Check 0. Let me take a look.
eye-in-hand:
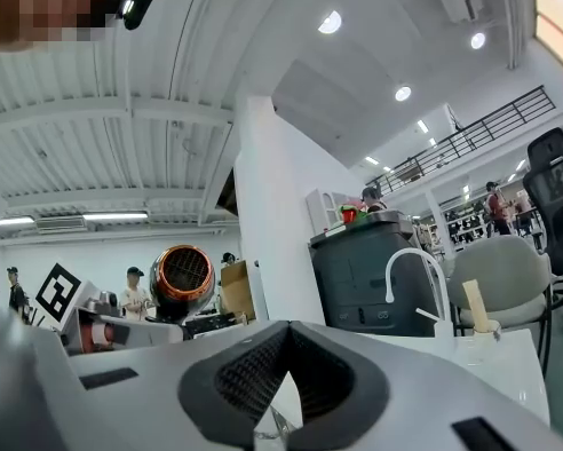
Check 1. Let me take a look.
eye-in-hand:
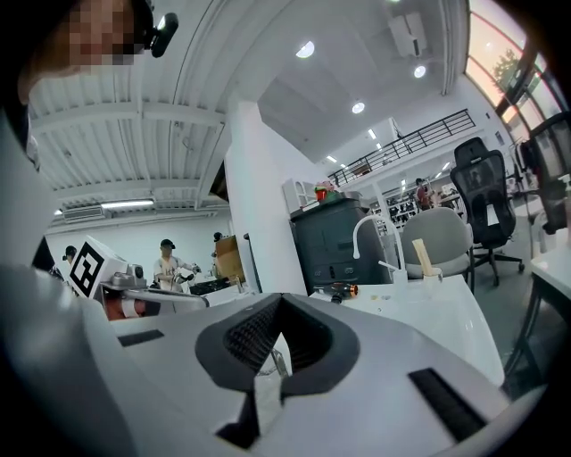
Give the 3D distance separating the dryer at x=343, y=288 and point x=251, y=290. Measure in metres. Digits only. 0.82
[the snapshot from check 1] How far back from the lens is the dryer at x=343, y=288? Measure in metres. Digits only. 0.59
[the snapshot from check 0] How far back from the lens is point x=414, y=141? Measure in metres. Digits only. 4.54
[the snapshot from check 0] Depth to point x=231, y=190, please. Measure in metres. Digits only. 3.22
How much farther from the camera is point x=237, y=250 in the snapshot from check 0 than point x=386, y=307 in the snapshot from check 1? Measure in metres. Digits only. 4.11
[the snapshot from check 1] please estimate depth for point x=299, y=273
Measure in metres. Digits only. 0.97
